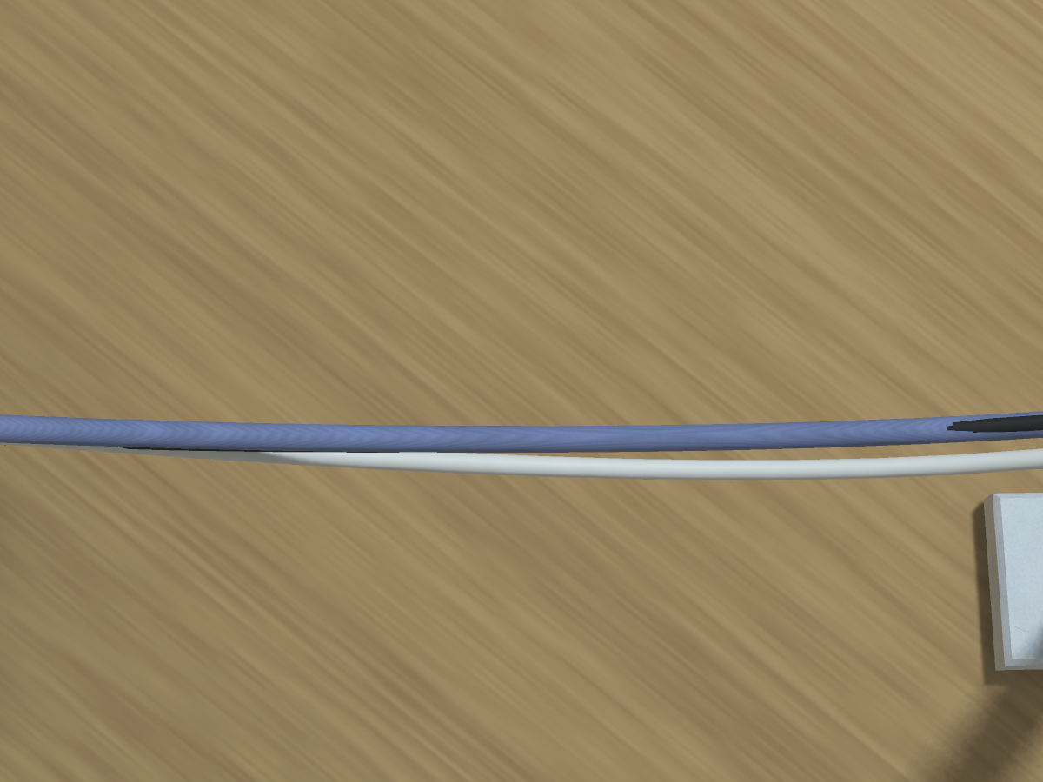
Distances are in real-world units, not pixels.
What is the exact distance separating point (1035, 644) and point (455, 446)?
1.018ft

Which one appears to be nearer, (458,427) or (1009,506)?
(458,427)

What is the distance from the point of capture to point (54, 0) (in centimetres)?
89.2

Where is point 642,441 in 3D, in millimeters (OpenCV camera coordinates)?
(28, 12, 622)

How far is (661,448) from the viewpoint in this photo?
0.623 meters

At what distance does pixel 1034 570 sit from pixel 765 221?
14.4cm

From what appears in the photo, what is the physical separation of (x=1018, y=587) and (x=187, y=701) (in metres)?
0.264

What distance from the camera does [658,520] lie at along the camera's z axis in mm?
873

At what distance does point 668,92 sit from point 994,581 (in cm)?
19.3

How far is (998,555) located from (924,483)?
3.5cm

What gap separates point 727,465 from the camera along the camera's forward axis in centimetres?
66.5

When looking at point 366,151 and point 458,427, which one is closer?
point 458,427

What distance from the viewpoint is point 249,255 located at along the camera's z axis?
0.880 meters

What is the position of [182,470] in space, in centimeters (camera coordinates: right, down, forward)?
(-10.7, 2.5, 86.2)

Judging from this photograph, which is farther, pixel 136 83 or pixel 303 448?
pixel 136 83

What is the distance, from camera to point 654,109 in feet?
2.964

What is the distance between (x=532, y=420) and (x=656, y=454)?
1.64 inches

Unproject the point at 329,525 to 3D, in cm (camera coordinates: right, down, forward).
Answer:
(-6.1, 4.3, 86.3)

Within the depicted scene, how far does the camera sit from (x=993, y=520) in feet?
2.858

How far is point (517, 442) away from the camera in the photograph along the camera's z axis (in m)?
0.618

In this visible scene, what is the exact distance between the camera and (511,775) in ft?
2.793
